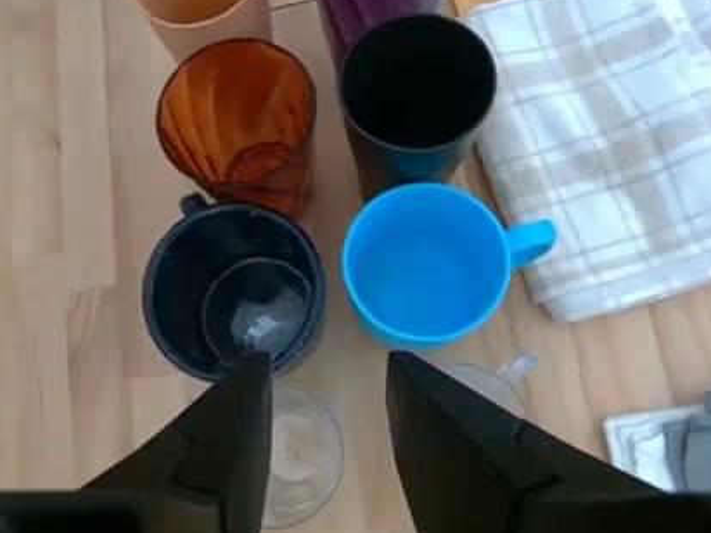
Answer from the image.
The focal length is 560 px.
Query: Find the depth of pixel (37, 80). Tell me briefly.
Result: Maybe 49.0 cm.
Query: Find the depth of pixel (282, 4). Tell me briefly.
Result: Maybe 45.3 cm.
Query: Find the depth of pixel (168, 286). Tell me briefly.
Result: Maybe 31.8 cm.
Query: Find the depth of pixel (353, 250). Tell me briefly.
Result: Maybe 31.7 cm.
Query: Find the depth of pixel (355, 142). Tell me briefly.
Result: Maybe 29.4 cm.
